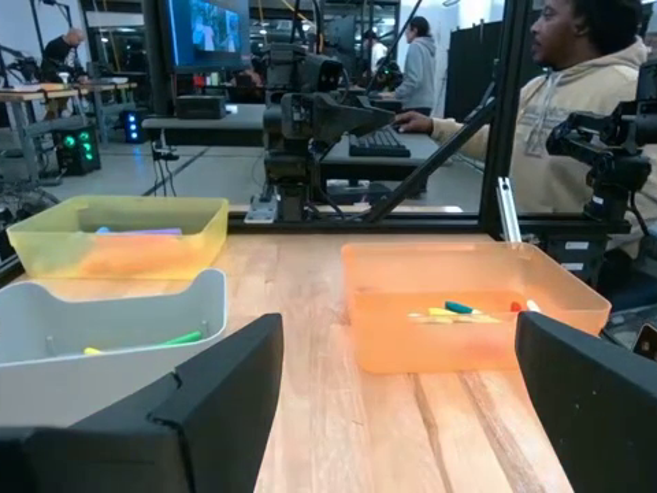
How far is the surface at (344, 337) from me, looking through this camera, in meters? 0.479 meters
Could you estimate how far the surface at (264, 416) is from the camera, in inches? 3.6 inches
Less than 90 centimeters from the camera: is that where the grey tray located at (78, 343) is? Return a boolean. true
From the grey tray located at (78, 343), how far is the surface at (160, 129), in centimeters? 81.4 centimeters
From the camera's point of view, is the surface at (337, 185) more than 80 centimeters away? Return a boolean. true
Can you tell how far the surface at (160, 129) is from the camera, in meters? 1.139 meters
